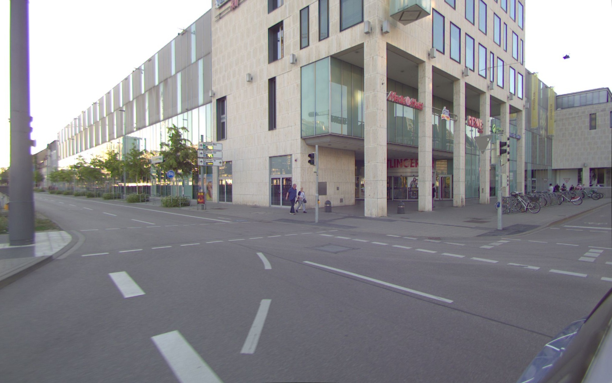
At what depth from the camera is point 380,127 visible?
655 inches

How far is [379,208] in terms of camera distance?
54.7ft

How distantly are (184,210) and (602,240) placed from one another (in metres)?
21.1

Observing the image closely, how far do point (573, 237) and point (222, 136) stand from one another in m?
25.3

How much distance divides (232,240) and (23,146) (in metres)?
5.55

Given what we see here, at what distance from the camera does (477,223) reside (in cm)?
1357

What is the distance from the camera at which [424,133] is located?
2003cm

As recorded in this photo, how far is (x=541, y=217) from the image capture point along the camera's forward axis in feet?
49.6

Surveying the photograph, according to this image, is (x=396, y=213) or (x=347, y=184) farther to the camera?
(x=347, y=184)

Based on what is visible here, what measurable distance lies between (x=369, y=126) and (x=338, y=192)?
7403 mm

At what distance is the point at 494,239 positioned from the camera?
9698 mm

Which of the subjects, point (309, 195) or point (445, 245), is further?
point (309, 195)

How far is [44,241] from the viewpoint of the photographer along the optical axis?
8.36 metres

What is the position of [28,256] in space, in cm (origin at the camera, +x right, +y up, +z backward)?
(-528, -128, -610)

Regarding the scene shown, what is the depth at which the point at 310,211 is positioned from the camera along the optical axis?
19.0 m

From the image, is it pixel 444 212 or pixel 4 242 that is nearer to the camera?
pixel 4 242

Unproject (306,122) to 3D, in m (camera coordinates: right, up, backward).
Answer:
(0.31, 4.05, -20.45)

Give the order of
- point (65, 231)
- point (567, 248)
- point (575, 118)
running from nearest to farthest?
point (567, 248)
point (65, 231)
point (575, 118)

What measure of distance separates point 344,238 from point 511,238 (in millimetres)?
5216

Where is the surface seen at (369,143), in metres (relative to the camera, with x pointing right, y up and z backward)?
(3.65, 2.28, -16.98)

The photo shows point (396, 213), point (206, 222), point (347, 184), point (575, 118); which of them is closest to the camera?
point (206, 222)

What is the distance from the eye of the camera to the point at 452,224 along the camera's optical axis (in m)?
13.4

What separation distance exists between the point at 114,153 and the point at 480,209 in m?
41.6
